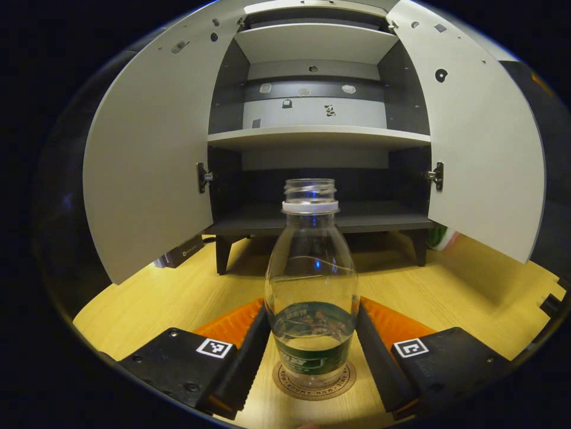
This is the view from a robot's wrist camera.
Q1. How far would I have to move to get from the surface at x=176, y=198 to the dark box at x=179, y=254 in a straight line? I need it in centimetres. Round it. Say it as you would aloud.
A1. twenty-eight centimetres

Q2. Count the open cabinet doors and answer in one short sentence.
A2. There are two open cabinet doors.

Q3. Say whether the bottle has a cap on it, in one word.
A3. No

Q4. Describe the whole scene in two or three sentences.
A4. A clear plastic bottle with a green label stands upright between the black and orange fingers of a gripper. Behind it is a white and dark grey cabinet on short legs with its doors wide open. The surface beneath is light yellowish wood, and the cabinet shelves look mostly empty.

